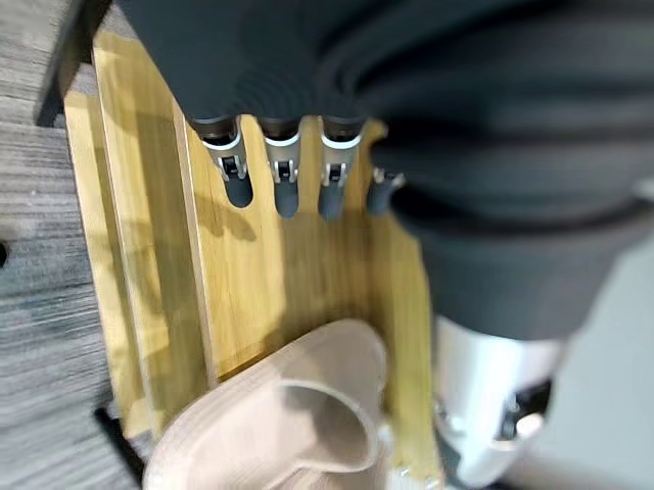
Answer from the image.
Measured from the camera, the farther of the spot at pixel <36, 406> and the spot at pixel <214, 404> is the spot at pixel <36, 406>.
Measured from the camera, the farther of the spot at pixel <84, 458> and the spot at pixel <469, 391> is the spot at pixel <84, 458>.
Measured from the camera, the farther of the spot at pixel <72, 393> and the spot at pixel <193, 449> is the spot at pixel <72, 393>.
The spot at pixel <178, 362> is at a depth of 39 centimeters.
